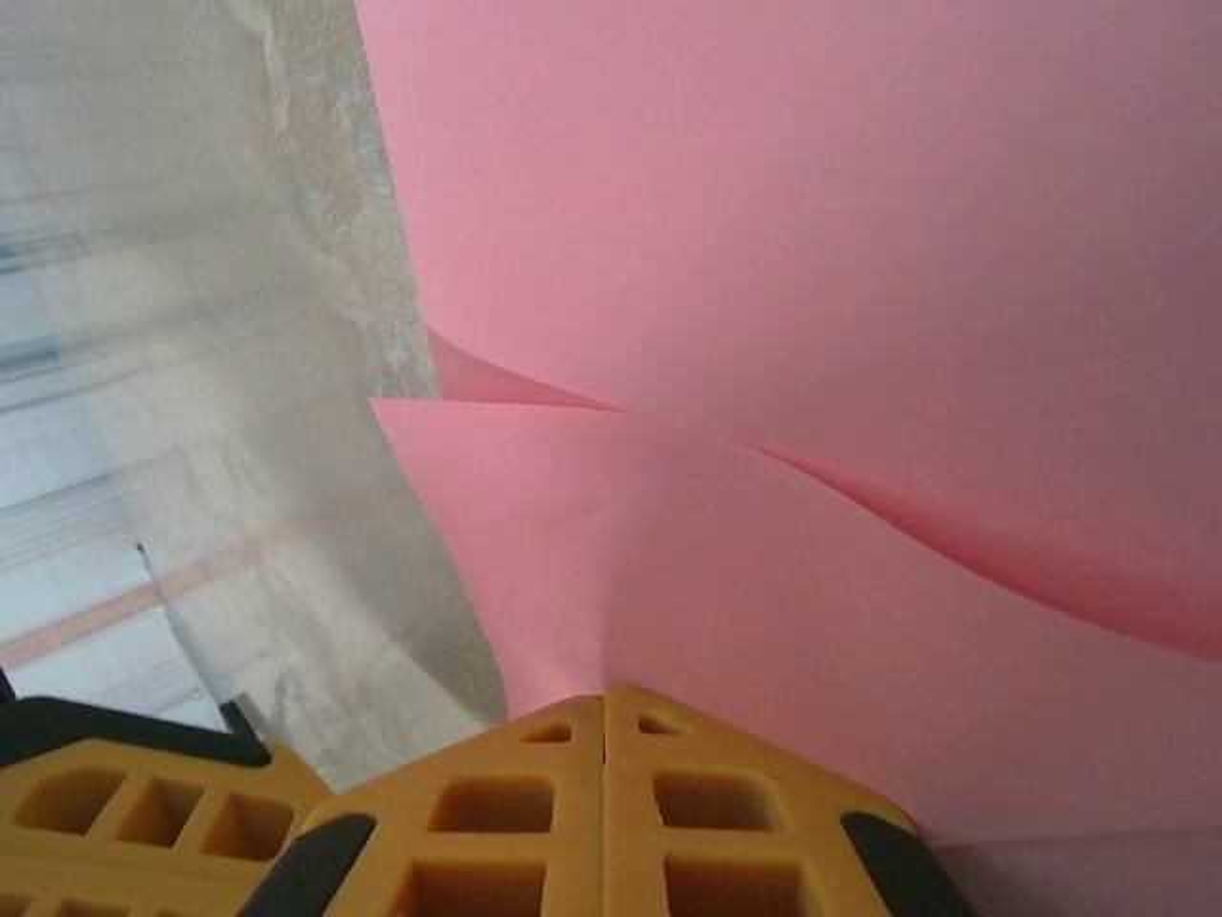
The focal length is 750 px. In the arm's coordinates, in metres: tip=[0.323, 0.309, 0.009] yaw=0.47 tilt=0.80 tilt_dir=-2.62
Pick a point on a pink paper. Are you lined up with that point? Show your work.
Pink paper: pixel (898, 247)
Where the gripper would land if it went straight down: (623, 716)
Error right in the image ≈ 0.027 m
Error up in the image ≈ 0.064 m
Image right, in the arm's axes = (cos(yaw), sin(yaw)) = (cos(0.47), sin(0.47)) = (0.892, 0.453)
Image up, in the arm's axes = (-sin(yaw), cos(yaw)) = (-0.453, 0.892)
Move = error right × image right + error up × image up = 0.027 × (0.892, 0.453) + 0.064 × (-0.453, 0.892) = (-0.005, 0.069) m
Target = tip + move = (0.323, 0.309) + (-0.005, 0.069) = (0.318, 0.378) m
Distance to move = √((-0.005)² + 0.069²) = 0.069 m
Lined up (within 0.02 m)? 0.069 ≥ 0.02, so no
